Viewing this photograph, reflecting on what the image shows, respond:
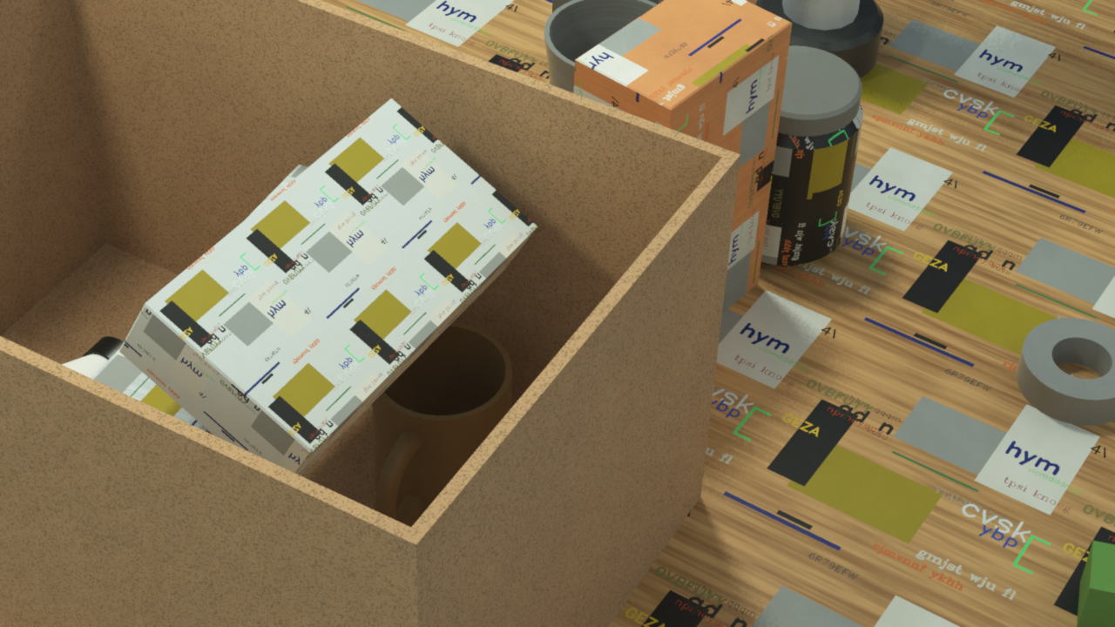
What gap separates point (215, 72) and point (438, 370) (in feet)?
0.61

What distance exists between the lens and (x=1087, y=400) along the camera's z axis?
3.533ft

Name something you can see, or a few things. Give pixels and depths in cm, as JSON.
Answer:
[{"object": "mug", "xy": [437, 441], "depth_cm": 97.2}, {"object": "box", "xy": [327, 291], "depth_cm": 86.1}]

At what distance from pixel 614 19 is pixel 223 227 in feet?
0.89

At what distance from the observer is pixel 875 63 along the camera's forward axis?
131.7cm

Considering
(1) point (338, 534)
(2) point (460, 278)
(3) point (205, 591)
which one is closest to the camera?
(1) point (338, 534)

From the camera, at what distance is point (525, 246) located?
99.1 cm

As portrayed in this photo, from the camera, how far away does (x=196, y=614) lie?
83.6cm

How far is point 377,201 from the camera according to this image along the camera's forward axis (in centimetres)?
90.1

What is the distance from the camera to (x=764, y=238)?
45.54 inches

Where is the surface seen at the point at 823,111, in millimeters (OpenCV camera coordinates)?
(142, -108, 1103)

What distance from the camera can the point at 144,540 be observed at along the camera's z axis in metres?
0.82

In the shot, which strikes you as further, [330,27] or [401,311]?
[330,27]

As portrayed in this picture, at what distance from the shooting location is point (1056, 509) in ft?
3.43

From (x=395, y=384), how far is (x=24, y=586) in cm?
21.2

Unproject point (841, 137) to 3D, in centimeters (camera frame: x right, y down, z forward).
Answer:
(15.3, -9.5, 111.7)

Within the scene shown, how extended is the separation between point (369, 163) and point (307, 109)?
0.370 feet

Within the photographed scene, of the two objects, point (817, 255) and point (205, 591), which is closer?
point (205, 591)
